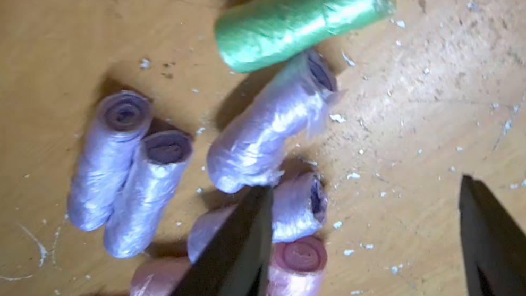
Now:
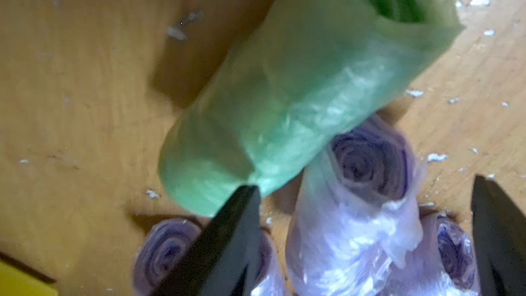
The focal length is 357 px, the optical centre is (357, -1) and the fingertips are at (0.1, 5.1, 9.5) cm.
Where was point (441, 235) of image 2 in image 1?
[312, 188]
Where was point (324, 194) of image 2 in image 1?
[293, 77]
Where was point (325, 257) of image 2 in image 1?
[264, 125]
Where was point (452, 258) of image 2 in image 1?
[315, 203]
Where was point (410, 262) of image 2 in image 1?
[289, 190]
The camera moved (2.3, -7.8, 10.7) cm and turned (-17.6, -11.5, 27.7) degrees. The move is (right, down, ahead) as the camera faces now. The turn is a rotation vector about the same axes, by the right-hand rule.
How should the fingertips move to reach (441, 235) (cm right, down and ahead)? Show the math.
Same point in image 1: (312, 188)
Lens distortion: small
Without the rotation = (312, 188) rotated by (17.6, 11.5, -27.7) degrees = (443, 52)
Shift in y = 52 - 235 = -183 px
Pixels from centre = 52 - (-1) = 53 px
Depth = (focal length · move down - pixels from centre · move ahead) / shift = (357 · (-7.8) - 53 · 10.7) / (-183) = (-2784.6 - 567.1) / (-183) = -3351.7 / (-183) = 18.3 cm
Right of the camera ≈ 4.3 cm
Down from the camera ≈ 11.3 cm
From the fingertips = (right, down, depth) - fingertips = (4.3, 11.3, 18.3) - (0.1, 5.1, 9.5) = (4.2, 6.2, 8.8) cm
If I closed now, would that point be between the fingertips? no
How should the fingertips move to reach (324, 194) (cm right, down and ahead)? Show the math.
Same point in image 1: (293, 77)
Lens distortion: small
Without the rotation = (293, 77) rotated by (17.6, 11.5, -27.7) degrees = (380, -27)
Shift in y = -27 - 194 = -221 px
Pixels from centre = -27 - (-1) = -26 px
Depth = (focal length · move down - pixels from centre · move ahead) / shift = (357 · (-7.8) - (-26) · 10.7) / (-221) = (-2784.6 - (-278.2)) / (-221) = -2506.4 / (-221) = 11.3 cm
Right of the camera ≈ -1.0 cm
Down from the camera ≈ 5.8 cm
From the fingertips = (right, down, depth) - fingertips = (-1.0, 5.8, 11.3) - (0.1, 5.1, 9.5) = (-1.1, 0.7, 1.8) cm
If I closed now, would that point be between the fingertips? maybe
